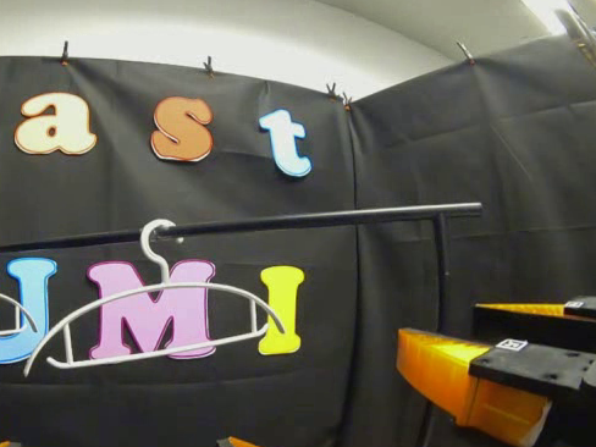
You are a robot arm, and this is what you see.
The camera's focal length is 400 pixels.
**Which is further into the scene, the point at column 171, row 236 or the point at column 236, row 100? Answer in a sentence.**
For the point at column 171, row 236 versus the point at column 236, row 100, the deeper object is the point at column 236, row 100.

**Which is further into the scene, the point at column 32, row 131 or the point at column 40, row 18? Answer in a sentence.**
For the point at column 32, row 131 versus the point at column 40, row 18, the deeper object is the point at column 40, row 18.

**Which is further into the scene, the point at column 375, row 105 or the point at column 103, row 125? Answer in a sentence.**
For the point at column 375, row 105 versus the point at column 103, row 125, the deeper object is the point at column 375, row 105.

